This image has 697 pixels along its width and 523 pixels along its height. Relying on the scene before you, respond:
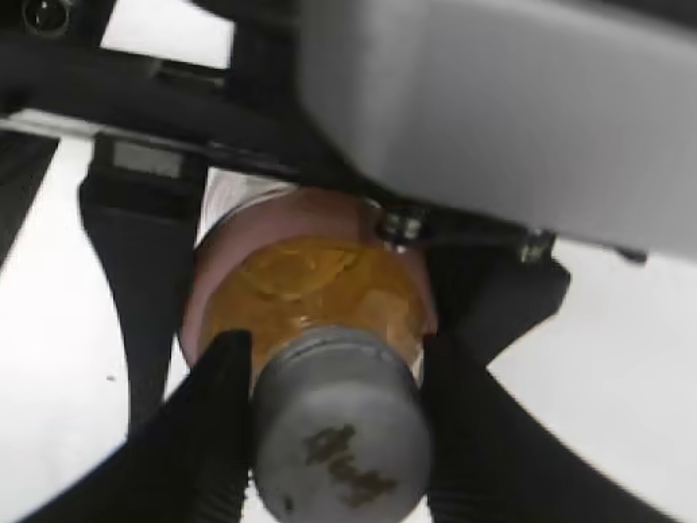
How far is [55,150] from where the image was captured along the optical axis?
28.7 cm

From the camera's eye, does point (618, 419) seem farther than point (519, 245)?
Yes

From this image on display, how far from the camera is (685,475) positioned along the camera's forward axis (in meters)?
0.399

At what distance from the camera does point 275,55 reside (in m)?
0.125

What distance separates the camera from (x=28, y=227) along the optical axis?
0.964 feet

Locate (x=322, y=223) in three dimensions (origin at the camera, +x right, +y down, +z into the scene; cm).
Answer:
(-0.6, -0.8, 14.4)

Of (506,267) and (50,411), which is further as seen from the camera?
(50,411)

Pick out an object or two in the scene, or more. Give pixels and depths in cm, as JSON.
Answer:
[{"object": "grey cap", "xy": [341, 436], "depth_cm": 9.9}]

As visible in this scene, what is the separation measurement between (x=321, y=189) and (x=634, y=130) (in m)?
0.089

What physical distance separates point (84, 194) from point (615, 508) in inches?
4.45

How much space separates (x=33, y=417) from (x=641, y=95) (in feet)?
1.057

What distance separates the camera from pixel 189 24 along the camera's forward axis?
28.3 cm

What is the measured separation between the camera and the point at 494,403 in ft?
0.303

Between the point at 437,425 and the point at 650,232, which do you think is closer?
the point at 650,232

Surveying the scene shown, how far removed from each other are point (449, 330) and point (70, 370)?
217 mm

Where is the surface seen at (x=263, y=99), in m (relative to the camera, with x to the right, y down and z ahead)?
(-0.016, -0.031, 0.126)

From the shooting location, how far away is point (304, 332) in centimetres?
11.3

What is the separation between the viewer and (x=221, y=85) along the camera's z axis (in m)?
0.130
